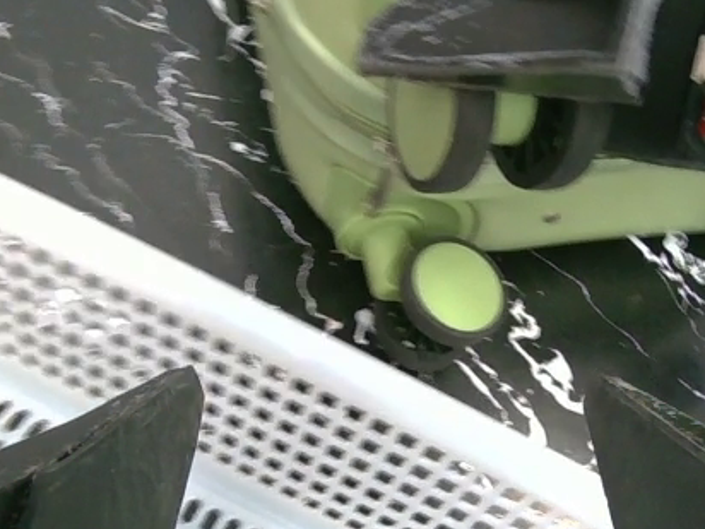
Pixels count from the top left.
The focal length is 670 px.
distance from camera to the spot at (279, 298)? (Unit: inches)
13.9 in.

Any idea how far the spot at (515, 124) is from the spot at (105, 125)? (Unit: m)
0.275 m.

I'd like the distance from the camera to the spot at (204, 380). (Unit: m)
0.250 m.

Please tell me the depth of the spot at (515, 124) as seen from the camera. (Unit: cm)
20.2 cm.

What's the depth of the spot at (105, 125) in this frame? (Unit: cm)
39.7 cm.

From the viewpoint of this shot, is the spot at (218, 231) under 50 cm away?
Yes.

